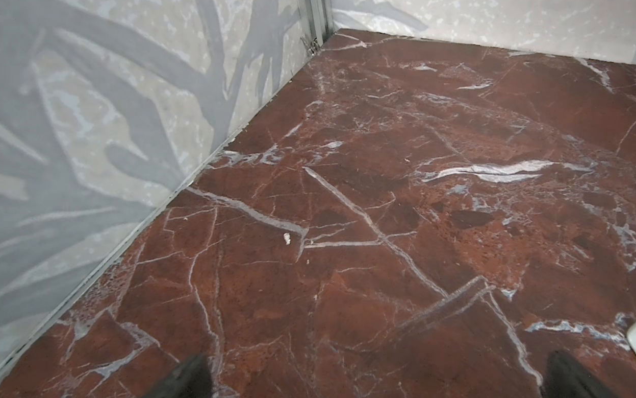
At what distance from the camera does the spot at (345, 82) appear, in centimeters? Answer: 34.5cm
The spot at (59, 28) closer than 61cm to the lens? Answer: yes
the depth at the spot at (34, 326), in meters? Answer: 0.288m
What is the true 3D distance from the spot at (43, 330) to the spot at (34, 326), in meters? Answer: 0.078m
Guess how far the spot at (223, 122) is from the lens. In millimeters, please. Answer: 390mm
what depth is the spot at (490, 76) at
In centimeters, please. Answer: 31.2cm
